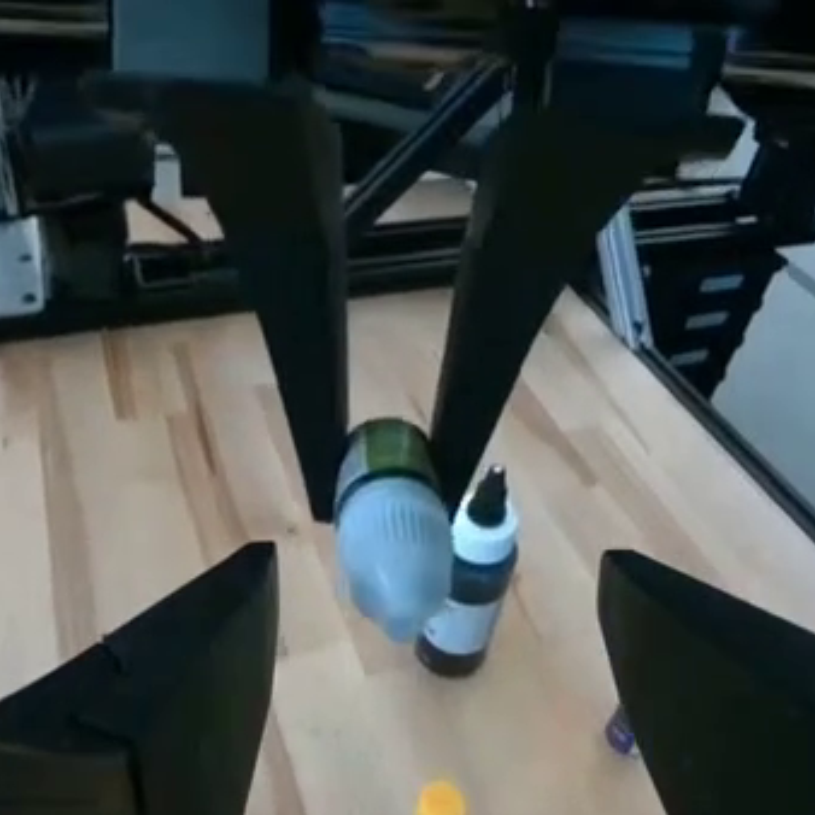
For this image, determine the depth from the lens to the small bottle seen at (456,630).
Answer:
It's 33.6 cm away.
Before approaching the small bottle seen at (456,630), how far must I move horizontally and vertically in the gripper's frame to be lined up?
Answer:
The sideways and vertical offset from the gripper's axis to the small bottle seen at (456,630) is 2.6 cm to the right and 13.6 cm down.
